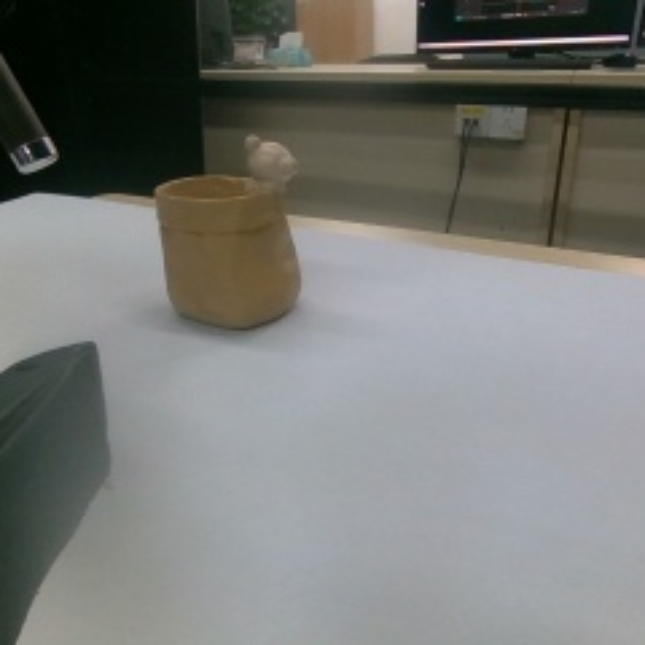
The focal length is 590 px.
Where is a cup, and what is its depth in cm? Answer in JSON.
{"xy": [224, 224], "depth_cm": 32.2}
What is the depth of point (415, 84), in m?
1.44
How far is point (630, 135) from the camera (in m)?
1.33
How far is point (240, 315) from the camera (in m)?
0.34
